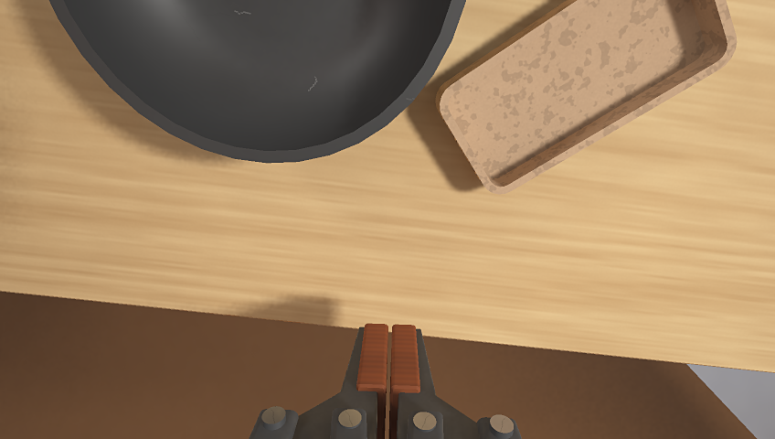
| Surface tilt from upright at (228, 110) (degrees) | 37 |
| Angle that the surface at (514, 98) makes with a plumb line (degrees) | 90 |
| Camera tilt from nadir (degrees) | 23 |
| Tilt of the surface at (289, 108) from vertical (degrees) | 43 |
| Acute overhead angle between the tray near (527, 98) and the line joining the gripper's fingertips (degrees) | 35 |
